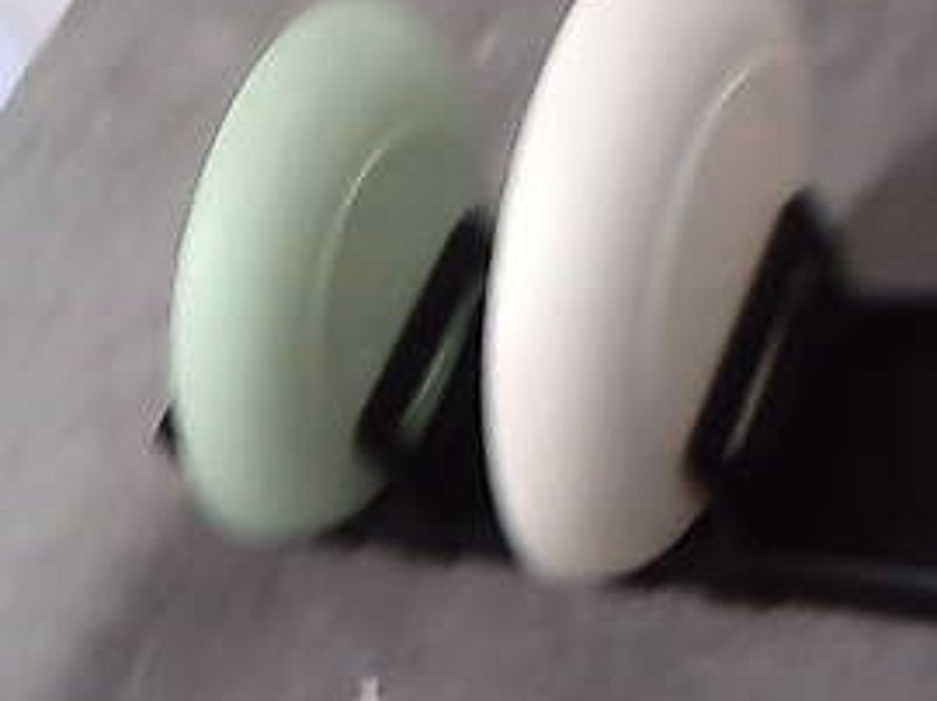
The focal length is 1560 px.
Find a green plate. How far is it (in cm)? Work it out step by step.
Pixel: (345, 154)
Opposite edges: (225, 528), (401, 5)
Size in pixels = √((401 − 225)² + (528 − 5)²) = 552 px
Physical size ≈ 18.9 cm
Depth = focal length × physical size / size in pixels = 1560 × 18.9 / 552 = 53.4 cm
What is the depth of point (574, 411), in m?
0.397
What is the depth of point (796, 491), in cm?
51.4
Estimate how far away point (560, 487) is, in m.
0.411
